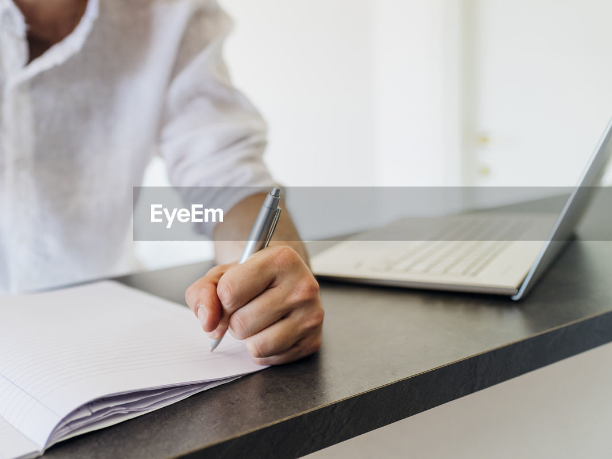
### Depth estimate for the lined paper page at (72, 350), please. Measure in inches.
approx. 21 in

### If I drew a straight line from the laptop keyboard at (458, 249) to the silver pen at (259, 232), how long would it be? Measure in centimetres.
approx. 34 cm

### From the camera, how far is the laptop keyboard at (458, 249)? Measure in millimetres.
approx. 839 mm

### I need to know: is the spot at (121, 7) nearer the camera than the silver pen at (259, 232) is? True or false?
false

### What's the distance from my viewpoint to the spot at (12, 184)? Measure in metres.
approx. 1.05 m

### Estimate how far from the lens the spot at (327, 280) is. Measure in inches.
approx. 31 in

